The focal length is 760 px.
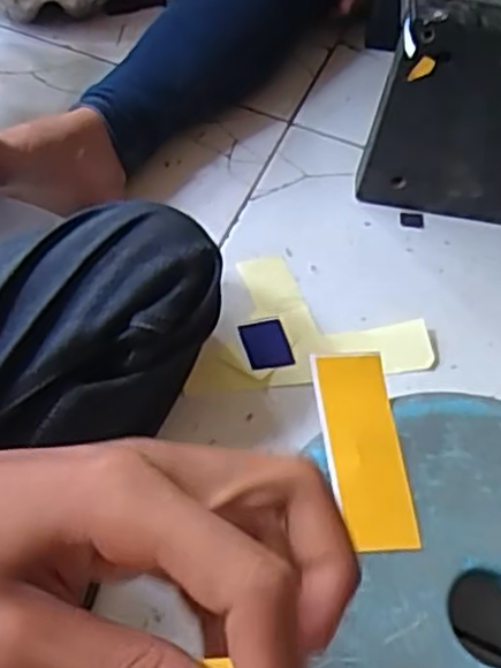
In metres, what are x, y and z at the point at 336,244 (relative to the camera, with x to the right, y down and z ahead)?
(0.078, -0.083, 0.703)

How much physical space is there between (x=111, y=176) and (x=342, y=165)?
245 millimetres

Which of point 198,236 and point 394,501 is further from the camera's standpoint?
point 198,236

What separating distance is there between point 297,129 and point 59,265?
1.210 feet

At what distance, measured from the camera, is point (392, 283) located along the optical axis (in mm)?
694

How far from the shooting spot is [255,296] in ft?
2.175

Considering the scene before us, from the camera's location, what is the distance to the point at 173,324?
51.9 cm

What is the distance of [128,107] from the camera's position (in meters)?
0.673

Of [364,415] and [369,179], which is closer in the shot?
[364,415]

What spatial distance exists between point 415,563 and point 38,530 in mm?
246

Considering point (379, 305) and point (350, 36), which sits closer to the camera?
point (379, 305)

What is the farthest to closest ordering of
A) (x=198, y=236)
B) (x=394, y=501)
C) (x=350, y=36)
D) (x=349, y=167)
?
(x=350, y=36) → (x=349, y=167) → (x=198, y=236) → (x=394, y=501)

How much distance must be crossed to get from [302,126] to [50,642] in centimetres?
65.9

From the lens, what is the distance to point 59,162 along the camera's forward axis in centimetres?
60.5

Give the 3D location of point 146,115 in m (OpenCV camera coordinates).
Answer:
(-0.094, -0.200, 0.675)

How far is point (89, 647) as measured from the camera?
0.209 metres

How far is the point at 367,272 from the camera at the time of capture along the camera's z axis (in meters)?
0.694

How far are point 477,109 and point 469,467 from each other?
1.085ft

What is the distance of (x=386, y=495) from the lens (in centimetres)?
41.0

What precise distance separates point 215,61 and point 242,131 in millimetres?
78

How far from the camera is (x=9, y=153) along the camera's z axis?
56.2 centimetres

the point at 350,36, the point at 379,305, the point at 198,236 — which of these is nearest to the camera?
the point at 198,236

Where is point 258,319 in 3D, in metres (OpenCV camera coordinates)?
(0.006, -0.014, 0.651)
